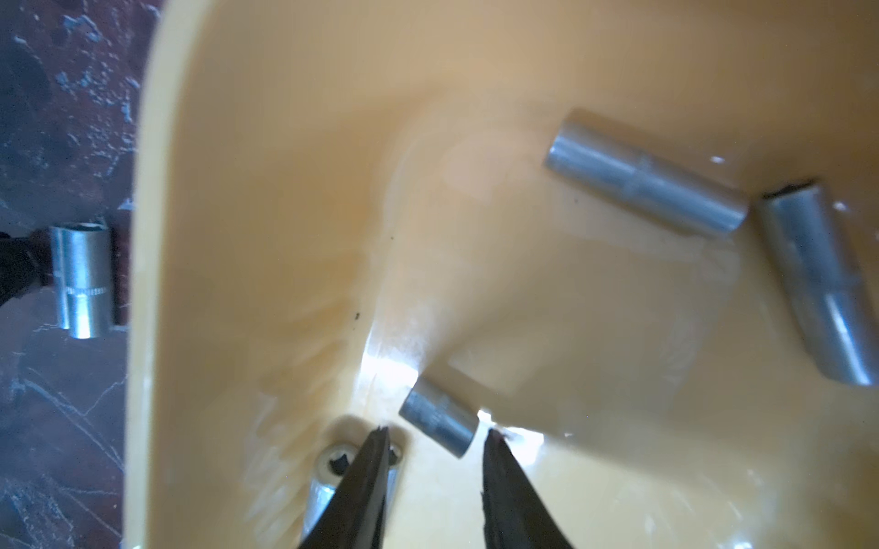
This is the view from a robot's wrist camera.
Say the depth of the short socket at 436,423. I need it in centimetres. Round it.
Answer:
10 cm
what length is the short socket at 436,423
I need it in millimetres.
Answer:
26 mm
